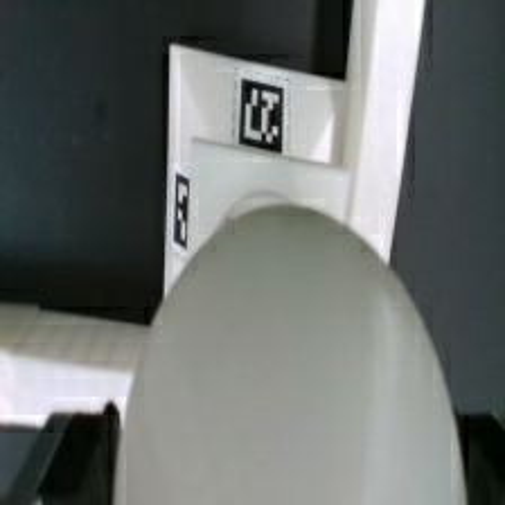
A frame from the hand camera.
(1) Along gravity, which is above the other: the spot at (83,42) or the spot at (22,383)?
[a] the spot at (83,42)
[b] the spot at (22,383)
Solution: b
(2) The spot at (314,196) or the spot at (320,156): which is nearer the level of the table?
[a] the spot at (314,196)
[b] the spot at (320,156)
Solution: b
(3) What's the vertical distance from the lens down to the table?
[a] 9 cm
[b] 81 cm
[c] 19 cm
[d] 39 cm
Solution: c
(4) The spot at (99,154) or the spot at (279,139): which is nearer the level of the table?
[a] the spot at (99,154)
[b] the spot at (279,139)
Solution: a
